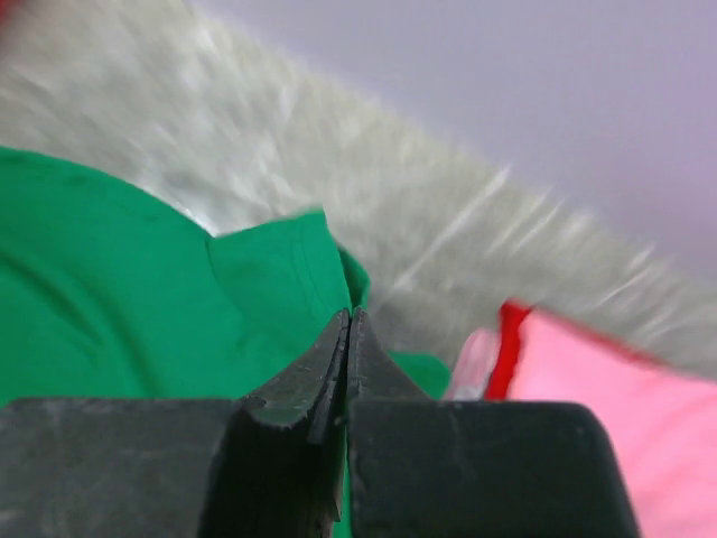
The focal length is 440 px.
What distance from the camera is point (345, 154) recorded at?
0.453 m

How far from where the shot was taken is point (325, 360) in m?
0.099

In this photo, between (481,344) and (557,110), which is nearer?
(557,110)

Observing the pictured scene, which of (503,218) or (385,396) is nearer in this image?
(385,396)

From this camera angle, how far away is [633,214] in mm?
413

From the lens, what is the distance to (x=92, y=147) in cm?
44.8

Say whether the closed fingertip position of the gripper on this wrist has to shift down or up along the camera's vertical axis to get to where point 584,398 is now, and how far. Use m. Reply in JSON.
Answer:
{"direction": "down", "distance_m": 0.087}

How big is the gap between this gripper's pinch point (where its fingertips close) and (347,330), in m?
0.025

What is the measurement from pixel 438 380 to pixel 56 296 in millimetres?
359

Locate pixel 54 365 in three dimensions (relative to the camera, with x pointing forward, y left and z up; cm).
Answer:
(38.1, 27.3, -8.7)

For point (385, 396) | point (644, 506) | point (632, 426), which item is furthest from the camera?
point (632, 426)

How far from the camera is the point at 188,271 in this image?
411mm

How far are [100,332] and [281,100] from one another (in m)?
0.285

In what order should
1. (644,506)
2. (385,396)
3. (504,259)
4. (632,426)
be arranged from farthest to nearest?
(504,259)
(632,426)
(644,506)
(385,396)

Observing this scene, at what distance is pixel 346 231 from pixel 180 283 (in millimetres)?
164

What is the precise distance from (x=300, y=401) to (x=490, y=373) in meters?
0.347

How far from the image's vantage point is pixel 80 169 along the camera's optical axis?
17.26 inches

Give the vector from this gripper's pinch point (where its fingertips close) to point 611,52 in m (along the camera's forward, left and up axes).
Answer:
(0.123, -0.158, 0.153)

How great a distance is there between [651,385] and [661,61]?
0.875 feet

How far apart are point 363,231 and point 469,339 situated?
148 millimetres

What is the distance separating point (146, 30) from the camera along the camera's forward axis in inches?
18.41

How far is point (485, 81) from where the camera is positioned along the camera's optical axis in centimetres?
35.6

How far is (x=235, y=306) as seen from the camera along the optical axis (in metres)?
0.403

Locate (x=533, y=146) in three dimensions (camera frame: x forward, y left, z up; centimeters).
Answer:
(39.8, -15.1, 10.9)

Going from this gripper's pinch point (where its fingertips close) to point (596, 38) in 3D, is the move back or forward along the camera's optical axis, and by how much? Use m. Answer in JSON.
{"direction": "forward", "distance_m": 0.121}

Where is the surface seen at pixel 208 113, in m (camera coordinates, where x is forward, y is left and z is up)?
(0.456, 0.165, 0.159)

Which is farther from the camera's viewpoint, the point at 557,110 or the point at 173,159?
the point at 173,159
